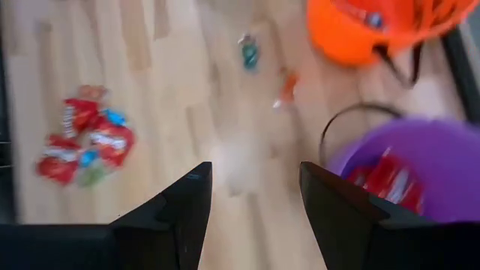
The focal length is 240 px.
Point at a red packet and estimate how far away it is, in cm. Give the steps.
Position in the image: (57, 165)
Endpoints: (51, 179), (69, 140)
Span in the image = sqrt((69 - 51)**2 + (179 - 140)**2) = 43 px
Physical span ~ 7.1 cm
Distance from the camera = focal length * physical span / span in the image = 240 * 7.1 / 43 = 39.6 cm
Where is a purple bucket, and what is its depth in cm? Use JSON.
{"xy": [436, 145], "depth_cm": 27.0}
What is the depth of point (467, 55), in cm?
34.5
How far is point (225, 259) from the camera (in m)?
0.37
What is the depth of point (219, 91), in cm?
39.6
